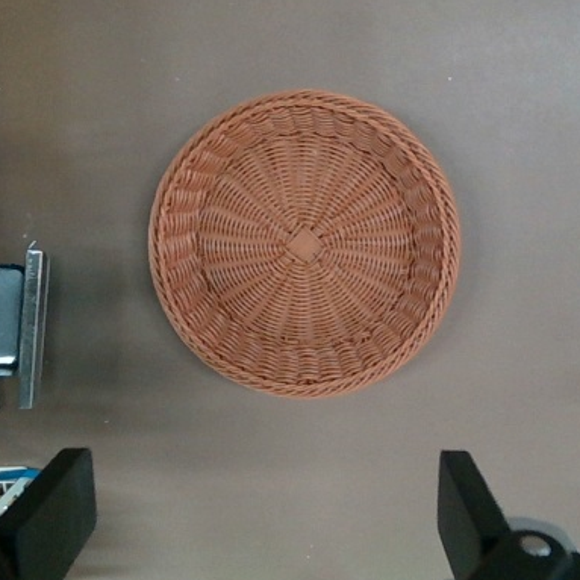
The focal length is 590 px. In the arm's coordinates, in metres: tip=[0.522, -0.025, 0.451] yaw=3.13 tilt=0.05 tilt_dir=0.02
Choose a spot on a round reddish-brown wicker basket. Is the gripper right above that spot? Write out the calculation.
Round reddish-brown wicker basket: pixel (306, 243)
Going straight down, the gripper lands at: (322, 251)
Error right in the picture ≈ -0.016 m
Error up in the picture ≈ 0.008 m
Picture right, in the arm's axes = (cos(yaw), sin(yaw)) = (cos(3.13), sin(3.13)) = (-1.000, 0.012)
Picture up, in the arm's axes = (-sin(yaw), cos(yaw)) = (-0.012, -1.000)
Move = error right * picture right + error up * picture up = -0.016 * (-1.000, 0.012) + 0.008 * (-0.012, -1.000) = (0.016, -0.008) m
New position = tip + move = (0.522, -0.025) + (0.016, -0.008) = (0.538, -0.033) m
Distance to move = sqrt(0.016^2 + (-0.008)^2) = 0.018 m
Lined up (within 0.02 m)? 0.018 < 0.02, so yes
